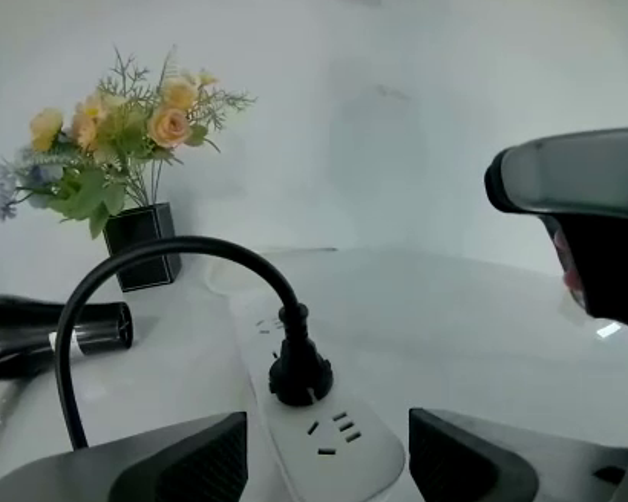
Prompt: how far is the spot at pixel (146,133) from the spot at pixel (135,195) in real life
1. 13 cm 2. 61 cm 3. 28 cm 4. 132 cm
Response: 1

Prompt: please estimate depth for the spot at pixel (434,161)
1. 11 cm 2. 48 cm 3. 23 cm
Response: 2

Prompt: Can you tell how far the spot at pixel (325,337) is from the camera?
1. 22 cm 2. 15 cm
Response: 1

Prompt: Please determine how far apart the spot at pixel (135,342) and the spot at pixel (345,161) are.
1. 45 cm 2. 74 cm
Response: 1

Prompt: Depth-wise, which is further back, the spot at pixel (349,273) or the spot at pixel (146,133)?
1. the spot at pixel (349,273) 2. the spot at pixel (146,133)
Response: 1

